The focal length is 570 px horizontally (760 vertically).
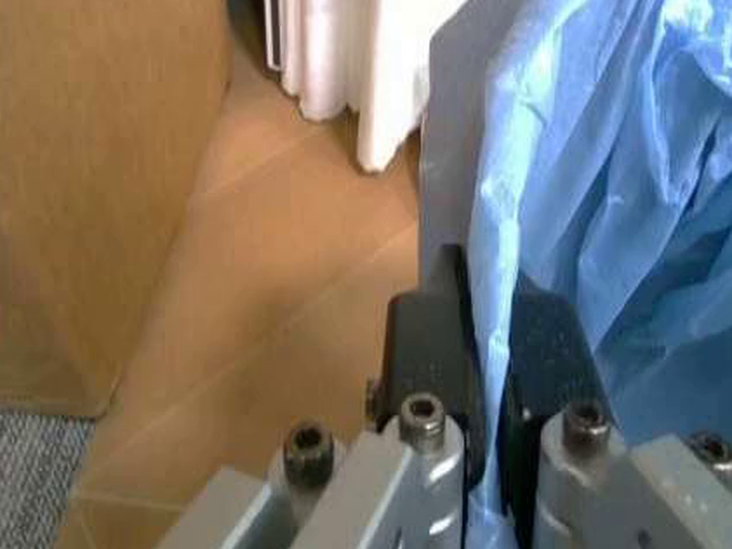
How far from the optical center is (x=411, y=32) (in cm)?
52.2

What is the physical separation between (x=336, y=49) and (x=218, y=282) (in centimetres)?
20.6

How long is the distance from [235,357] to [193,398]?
4.1 centimetres

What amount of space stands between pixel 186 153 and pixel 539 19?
45.9cm

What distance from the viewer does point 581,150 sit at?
0.16 meters

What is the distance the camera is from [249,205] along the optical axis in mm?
558

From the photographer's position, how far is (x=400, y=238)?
1.815 feet

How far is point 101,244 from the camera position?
1.331ft

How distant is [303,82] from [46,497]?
14.24 inches

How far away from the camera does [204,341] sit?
0.49 meters

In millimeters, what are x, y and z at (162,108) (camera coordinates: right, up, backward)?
(-159, 98, -468)

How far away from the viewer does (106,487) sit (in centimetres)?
42.7

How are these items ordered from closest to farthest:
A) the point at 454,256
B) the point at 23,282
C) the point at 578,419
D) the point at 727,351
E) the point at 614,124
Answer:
the point at 578,419, the point at 454,256, the point at 614,124, the point at 727,351, the point at 23,282

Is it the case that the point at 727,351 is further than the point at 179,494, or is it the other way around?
the point at 179,494

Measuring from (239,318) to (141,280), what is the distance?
7.9 centimetres

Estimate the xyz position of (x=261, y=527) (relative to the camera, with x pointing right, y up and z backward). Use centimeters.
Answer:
(-1.5, -2.7, -8.3)

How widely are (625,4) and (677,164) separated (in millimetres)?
53

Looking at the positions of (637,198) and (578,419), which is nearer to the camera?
(578,419)

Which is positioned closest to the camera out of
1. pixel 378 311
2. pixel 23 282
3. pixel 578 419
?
pixel 578 419

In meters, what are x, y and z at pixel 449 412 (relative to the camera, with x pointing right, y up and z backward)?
(0.014, -0.017, -0.094)

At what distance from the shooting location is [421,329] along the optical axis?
0.360 feet

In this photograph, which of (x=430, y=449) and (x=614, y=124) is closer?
(x=430, y=449)

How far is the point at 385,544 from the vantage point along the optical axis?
0.08 meters
